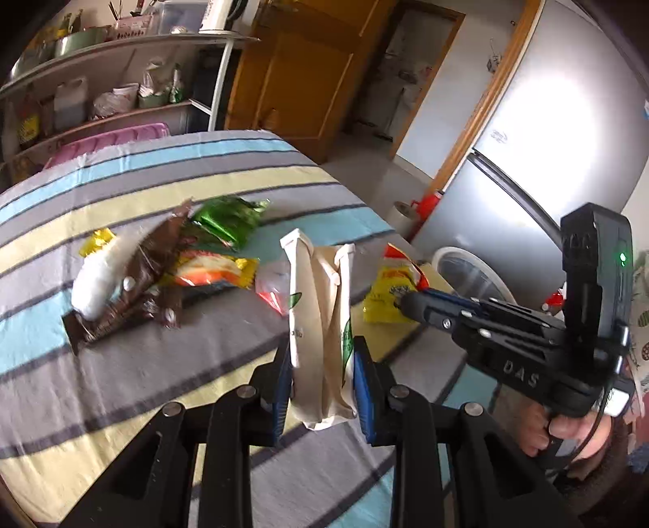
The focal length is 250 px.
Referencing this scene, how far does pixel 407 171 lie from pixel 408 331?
8.324 feet

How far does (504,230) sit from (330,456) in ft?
2.387

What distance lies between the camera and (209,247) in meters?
0.156

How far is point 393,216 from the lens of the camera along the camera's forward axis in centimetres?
95.9

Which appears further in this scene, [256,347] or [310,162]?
[310,162]

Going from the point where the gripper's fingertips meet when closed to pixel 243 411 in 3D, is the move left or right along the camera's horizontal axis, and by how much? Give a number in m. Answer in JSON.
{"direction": "left", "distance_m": 0.024}

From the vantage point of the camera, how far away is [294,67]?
2.825ft

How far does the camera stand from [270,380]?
0.084 m

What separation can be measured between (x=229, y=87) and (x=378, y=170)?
1.460m

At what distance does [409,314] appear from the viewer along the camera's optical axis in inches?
6.36

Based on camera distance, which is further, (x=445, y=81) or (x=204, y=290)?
(x=445, y=81)

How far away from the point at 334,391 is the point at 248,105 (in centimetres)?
120.7

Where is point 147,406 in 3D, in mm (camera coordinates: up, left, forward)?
(-66, 91, 95)

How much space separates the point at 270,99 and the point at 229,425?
1278 millimetres

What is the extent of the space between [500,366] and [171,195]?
28.4 cm

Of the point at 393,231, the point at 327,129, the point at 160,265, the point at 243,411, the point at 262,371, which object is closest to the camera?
the point at 243,411

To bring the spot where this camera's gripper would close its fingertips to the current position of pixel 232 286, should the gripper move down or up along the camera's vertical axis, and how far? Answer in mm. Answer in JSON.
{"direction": "up", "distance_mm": 30}

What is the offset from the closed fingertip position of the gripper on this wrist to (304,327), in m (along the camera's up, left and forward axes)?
(0.016, 0.006, -0.032)

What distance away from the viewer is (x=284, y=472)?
9.9 centimetres

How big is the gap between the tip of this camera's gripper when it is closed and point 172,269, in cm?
9.9

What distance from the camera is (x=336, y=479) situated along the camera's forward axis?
4.03 inches

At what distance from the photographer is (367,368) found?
0.296ft

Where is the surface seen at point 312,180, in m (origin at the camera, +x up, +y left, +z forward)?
(0.125, 0.010, 0.299)

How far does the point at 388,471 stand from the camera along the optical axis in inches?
4.38

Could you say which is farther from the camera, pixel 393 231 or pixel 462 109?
pixel 462 109

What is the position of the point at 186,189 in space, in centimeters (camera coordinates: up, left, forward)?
(9.1, 13.6, 21.5)

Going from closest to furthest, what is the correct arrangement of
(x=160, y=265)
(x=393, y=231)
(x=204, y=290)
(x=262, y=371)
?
1. (x=262, y=371)
2. (x=160, y=265)
3. (x=204, y=290)
4. (x=393, y=231)
